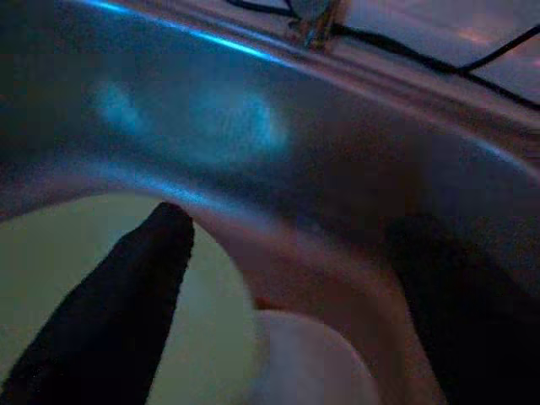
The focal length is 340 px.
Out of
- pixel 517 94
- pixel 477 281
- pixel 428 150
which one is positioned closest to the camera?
pixel 477 281

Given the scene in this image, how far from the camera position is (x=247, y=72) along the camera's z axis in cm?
26.4

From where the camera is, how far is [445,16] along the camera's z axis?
0.976 feet

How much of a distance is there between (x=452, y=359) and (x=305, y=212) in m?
0.251

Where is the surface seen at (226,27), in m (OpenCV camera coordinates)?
(-0.034, -0.134, 0.265)

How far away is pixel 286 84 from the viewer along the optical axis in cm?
26.3

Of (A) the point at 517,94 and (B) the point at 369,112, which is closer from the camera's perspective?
(B) the point at 369,112

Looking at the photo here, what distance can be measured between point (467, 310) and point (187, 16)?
0.902ft

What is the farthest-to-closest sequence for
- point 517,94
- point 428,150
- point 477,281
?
point 517,94 → point 428,150 → point 477,281

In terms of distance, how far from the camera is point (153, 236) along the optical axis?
80 millimetres

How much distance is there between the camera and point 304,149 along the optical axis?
0.286 metres

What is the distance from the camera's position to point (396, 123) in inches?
10.08

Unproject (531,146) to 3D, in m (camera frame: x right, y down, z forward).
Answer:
(0.195, -0.038, 0.252)

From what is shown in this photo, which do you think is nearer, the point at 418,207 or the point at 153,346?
the point at 153,346

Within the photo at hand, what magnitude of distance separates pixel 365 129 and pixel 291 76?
0.231 ft

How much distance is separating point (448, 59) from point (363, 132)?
0.411 feet

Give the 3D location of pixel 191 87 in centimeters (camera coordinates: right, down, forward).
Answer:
(-6.4, -9.0, 27.6)

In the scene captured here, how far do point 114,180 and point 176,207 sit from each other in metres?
0.258

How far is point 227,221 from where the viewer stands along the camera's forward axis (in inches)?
13.10

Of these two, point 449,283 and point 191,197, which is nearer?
point 449,283

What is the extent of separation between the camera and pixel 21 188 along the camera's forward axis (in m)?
0.305

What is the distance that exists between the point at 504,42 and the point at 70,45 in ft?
1.201

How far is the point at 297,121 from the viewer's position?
27.4 cm
